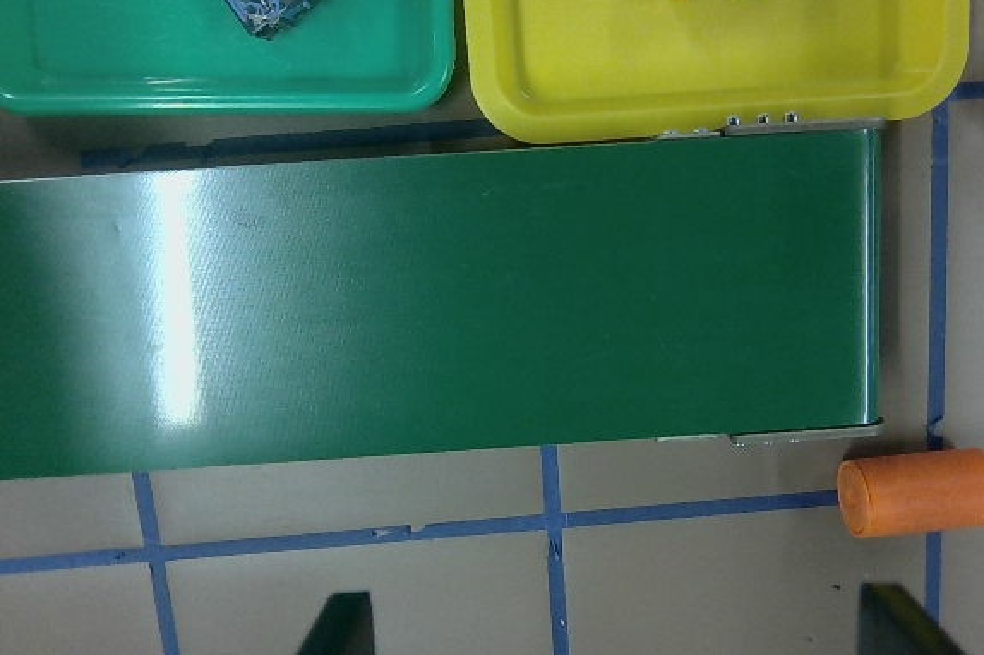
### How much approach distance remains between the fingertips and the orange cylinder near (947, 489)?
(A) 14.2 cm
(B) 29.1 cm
(B) 29.1 cm

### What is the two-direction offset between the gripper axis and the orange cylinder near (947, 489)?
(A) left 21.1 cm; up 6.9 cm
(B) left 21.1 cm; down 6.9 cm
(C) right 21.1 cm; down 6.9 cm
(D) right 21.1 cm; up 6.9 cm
(C) right 21.1 cm; down 6.9 cm

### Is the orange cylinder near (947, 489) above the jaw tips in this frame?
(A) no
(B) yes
(B) yes

